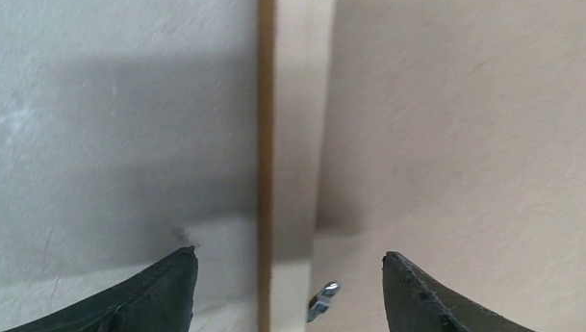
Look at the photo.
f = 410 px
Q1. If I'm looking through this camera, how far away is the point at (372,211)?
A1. Close to 167mm.

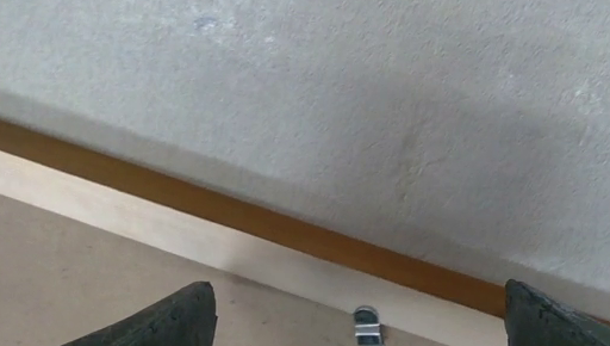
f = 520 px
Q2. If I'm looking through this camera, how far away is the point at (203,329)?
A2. Close to 137mm.

